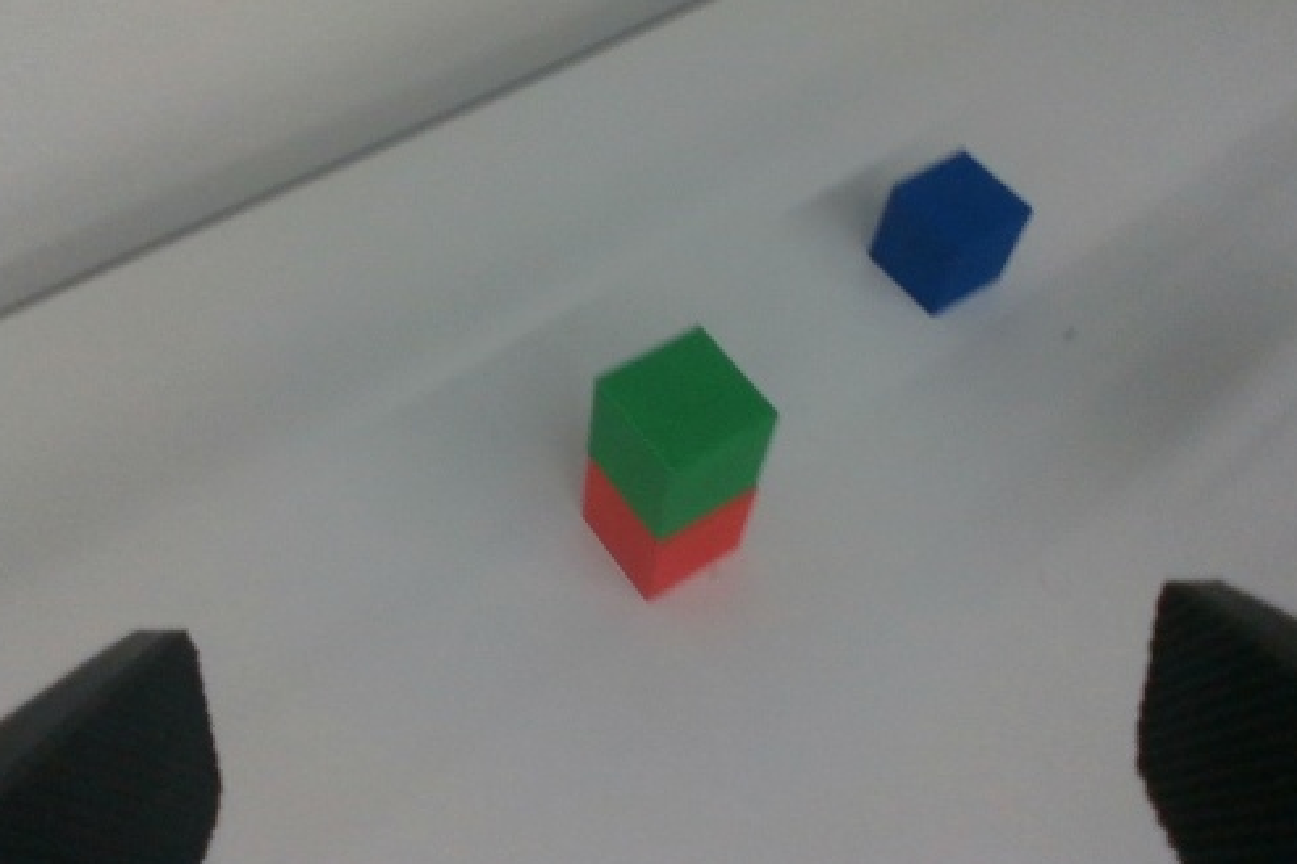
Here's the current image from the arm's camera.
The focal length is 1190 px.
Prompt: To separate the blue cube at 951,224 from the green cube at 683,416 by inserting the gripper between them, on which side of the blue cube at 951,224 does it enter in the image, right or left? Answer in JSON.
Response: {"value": "left"}

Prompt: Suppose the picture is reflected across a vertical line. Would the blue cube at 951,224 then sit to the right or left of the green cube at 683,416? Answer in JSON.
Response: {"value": "left"}

